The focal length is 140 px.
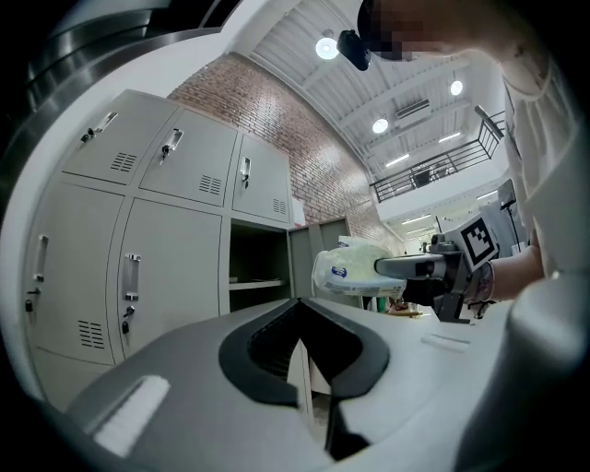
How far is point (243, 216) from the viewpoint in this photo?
1.533 feet

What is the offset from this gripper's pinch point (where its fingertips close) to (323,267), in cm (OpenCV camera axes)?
(3.7, 0.1, 11.0)

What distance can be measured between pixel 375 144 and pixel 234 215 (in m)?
6.12

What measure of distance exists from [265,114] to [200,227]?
1.85m

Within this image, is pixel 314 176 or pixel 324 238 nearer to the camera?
pixel 324 238

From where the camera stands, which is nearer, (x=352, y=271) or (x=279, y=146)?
(x=352, y=271)

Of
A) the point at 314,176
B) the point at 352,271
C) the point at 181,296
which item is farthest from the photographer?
the point at 314,176

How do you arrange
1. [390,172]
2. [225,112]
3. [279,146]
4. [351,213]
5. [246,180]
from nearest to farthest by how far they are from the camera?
[246,180] < [225,112] < [279,146] < [351,213] < [390,172]

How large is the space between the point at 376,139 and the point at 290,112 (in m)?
4.19

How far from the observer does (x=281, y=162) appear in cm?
70.0

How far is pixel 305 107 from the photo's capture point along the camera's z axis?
2599 mm

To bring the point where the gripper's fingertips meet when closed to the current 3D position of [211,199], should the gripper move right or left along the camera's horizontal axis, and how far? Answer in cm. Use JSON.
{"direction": "left", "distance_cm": 27.4}

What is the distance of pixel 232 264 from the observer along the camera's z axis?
0.67 meters

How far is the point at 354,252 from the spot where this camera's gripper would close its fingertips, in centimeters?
14.7

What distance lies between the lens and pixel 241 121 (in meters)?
1.12

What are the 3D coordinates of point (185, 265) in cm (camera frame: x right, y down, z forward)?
(-28.3, 8.1, 30.1)

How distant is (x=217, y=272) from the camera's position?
1.167ft

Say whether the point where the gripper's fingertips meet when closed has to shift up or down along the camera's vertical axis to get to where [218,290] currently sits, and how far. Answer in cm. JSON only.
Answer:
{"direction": "down", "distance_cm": 10.4}

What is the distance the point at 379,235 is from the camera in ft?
12.01

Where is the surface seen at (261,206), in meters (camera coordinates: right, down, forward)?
(-0.134, -0.109, 0.534)

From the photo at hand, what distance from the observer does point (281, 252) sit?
2.001 ft

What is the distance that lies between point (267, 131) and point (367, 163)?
17.326ft

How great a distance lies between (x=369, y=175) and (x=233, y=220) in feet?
19.83

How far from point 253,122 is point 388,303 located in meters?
2.58

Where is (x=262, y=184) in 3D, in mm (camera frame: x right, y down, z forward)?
(-140, -212, 565)

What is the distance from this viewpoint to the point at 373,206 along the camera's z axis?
4.12 m
